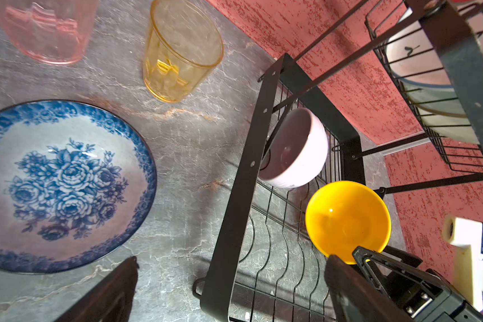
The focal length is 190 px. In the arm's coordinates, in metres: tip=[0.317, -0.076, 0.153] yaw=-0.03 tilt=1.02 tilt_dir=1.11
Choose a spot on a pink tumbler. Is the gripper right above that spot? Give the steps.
Pink tumbler: at (44, 26)
Spot straight below the gripper: (153, 258)
Error right in the picture ≈ -0.127 m
Error up in the picture ≈ 0.166 m
Picture right, in the arm's axes = (cos(yaw), sin(yaw)) = (cos(-0.03), sin(-0.03)) = (1.000, -0.030)
Picture up, in the arm's axes = (-sin(yaw), cos(yaw)) = (0.030, 1.000)
Move = error right × picture right + error up × picture up = -0.127 × (1.000, -0.030) + 0.166 × (0.030, 1.000) = (-0.122, 0.170) m
Goal = tip + move = (0.317, -0.076) + (-0.122, 0.170) = (0.195, 0.094) m
Length of the move = √((-0.122)² + 0.170²) = 0.209 m
Lined up (within 0.02 m)? 0.209 ≥ 0.02, so no
